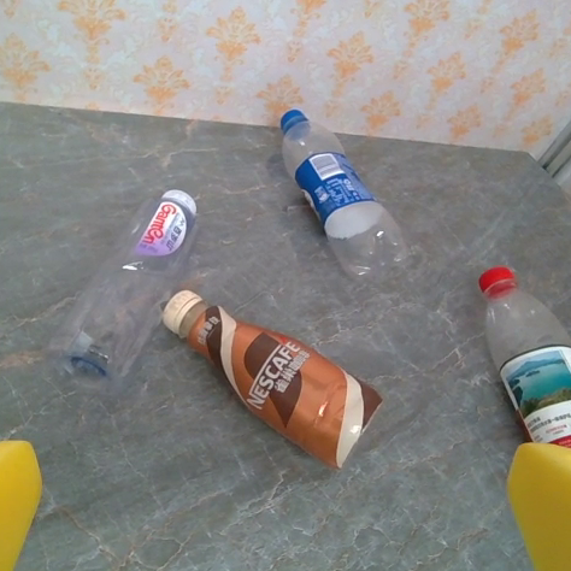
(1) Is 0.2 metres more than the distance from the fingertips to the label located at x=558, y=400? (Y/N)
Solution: N.
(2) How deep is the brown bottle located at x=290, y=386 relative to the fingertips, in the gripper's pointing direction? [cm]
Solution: The brown bottle located at x=290, y=386: 17.2 centimetres.
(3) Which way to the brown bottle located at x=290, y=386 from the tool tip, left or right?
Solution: Should be right.
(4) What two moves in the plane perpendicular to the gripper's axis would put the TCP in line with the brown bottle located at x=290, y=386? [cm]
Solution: Go 1.1 centimetres right and 11.1 centimetres down.
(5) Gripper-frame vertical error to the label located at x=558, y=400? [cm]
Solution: Shift 15.7 centimetres down.
